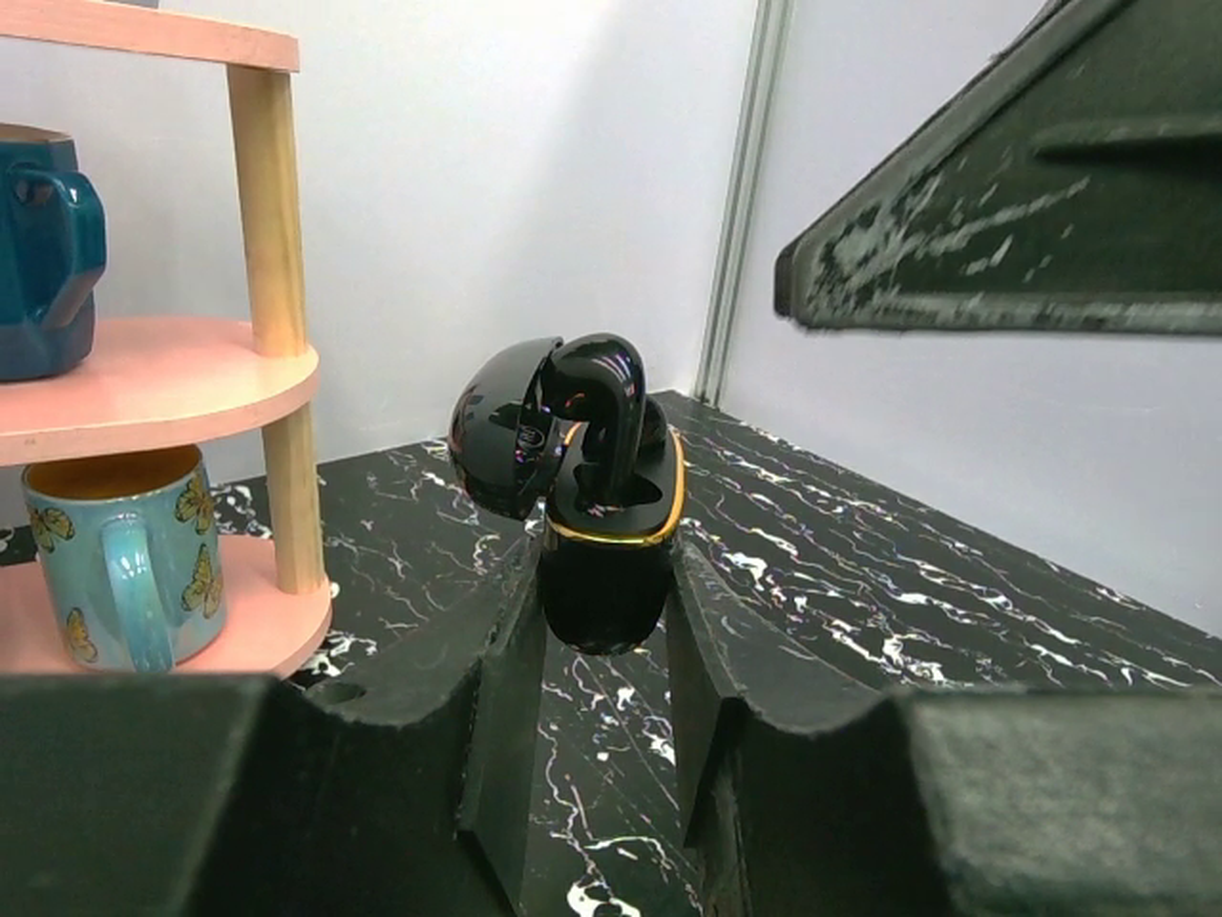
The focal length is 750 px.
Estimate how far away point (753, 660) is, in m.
0.087
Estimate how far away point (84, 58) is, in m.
0.501
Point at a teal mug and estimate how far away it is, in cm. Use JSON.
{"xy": [125, 524], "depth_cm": 36.6}
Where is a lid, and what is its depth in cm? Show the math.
Pixel: (506, 449)
Edge pixels: (505, 350), (505, 514)
Span in the image = 514 − 350 = 164 px
Actual span ≈ 2.7 cm
Distance = focal length × actual span / span in the image = 750 × 2.7 / 164 = 12.3 cm
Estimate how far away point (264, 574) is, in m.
0.513
